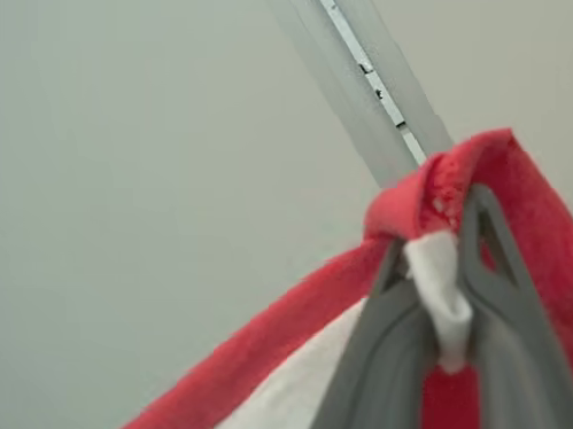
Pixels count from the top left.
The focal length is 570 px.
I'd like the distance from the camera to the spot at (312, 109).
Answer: From where the picture was taken, the spot at (312, 109) is about 46.5cm away.
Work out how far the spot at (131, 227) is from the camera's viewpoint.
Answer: The depth of the spot at (131, 227) is 58.2cm.
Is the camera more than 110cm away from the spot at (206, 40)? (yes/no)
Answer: no
